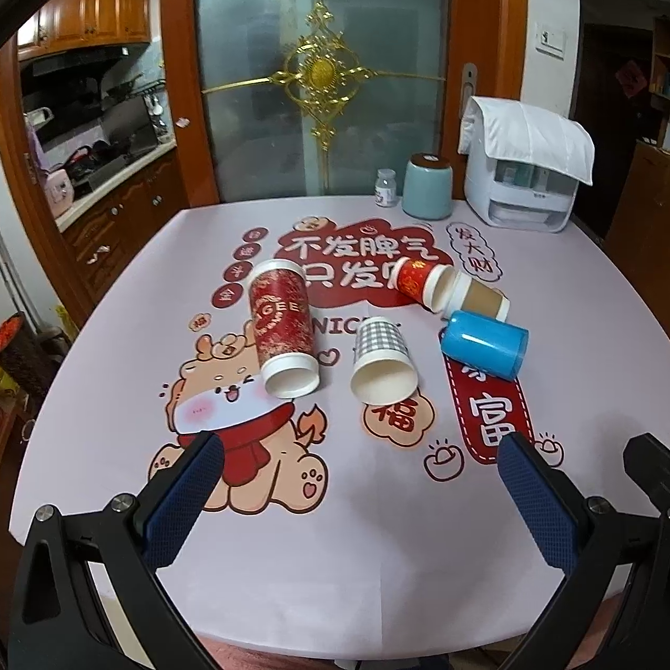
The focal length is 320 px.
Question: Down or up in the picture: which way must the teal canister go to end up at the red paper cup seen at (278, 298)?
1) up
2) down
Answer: 2)

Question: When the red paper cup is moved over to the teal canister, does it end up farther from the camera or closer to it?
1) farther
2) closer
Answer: 1)

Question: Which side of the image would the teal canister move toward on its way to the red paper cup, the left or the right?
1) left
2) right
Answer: 1)

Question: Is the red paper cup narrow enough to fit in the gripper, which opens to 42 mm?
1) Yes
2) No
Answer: 2)

